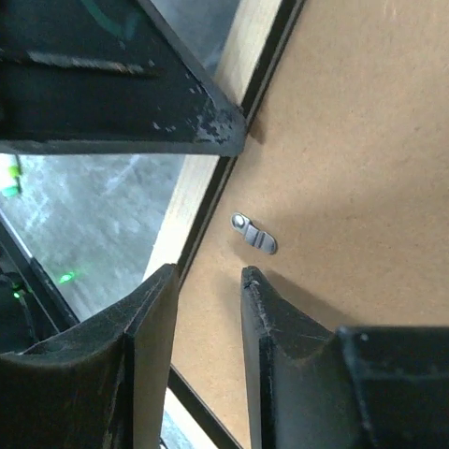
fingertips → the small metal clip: 0.9 inches
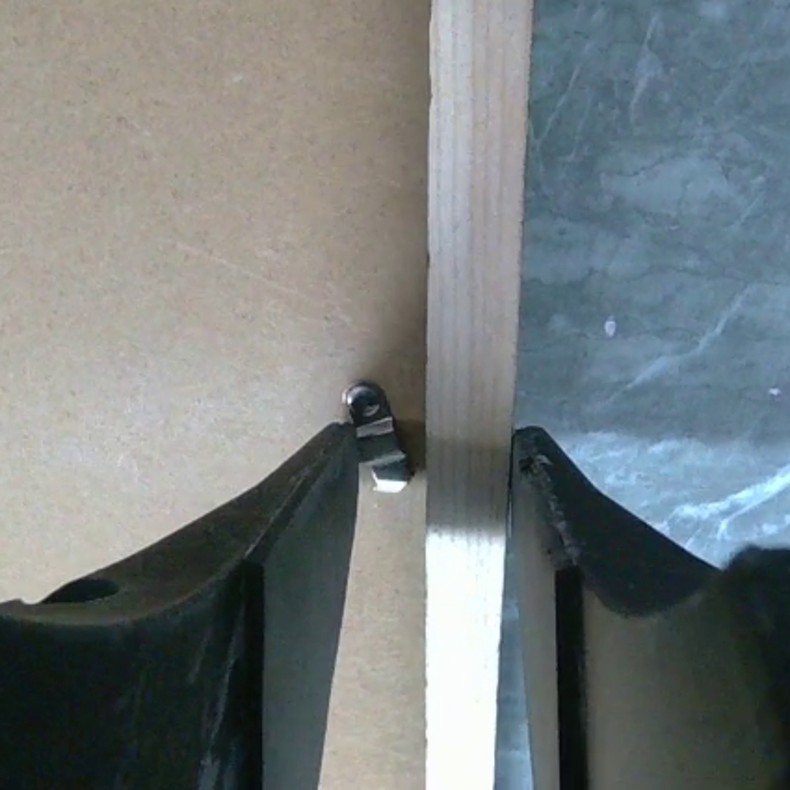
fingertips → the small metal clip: 0.5 inches
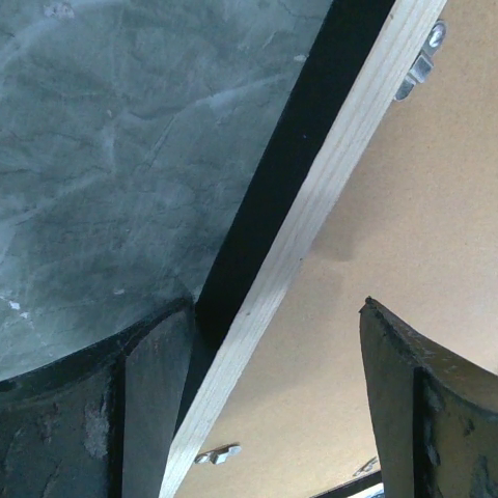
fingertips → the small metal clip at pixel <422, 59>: 3.4 inches
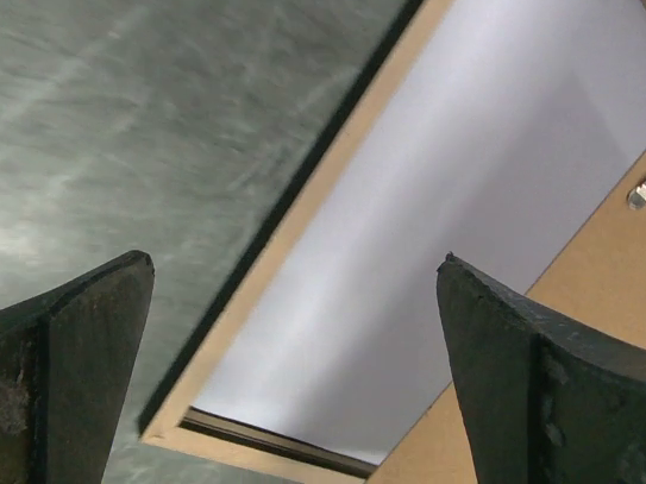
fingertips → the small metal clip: 6.1 inches
